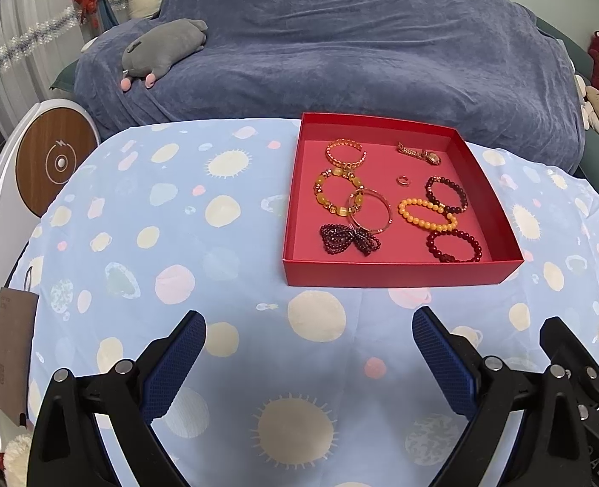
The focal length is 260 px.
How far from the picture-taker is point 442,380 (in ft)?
0.237

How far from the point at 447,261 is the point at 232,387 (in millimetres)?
242

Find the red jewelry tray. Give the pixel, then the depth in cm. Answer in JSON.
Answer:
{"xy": [396, 274], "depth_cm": 21.3}

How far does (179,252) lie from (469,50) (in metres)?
1.268

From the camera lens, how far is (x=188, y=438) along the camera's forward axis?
0.163 m

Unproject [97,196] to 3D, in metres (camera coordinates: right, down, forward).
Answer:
(-0.337, -0.074, 0.336)

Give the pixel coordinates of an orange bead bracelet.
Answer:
[428, 214]

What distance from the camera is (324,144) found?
36.4cm

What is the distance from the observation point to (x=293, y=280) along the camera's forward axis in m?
0.233

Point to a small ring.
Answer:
[403,179]

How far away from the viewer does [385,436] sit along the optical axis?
0.163 meters

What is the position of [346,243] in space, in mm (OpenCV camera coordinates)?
(47, 0, 265)

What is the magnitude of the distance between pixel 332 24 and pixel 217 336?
1.165 m

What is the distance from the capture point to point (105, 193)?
0.337 meters

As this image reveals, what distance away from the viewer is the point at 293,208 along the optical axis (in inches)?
10.12

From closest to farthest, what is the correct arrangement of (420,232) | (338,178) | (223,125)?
1. (420,232)
2. (338,178)
3. (223,125)

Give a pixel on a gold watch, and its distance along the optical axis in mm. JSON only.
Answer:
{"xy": [421, 154], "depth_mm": 342}

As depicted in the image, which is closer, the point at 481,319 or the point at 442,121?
the point at 481,319

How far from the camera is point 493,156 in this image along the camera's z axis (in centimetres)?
35.3

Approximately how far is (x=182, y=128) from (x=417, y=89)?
684 mm

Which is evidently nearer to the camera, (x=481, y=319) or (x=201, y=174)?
(x=481, y=319)
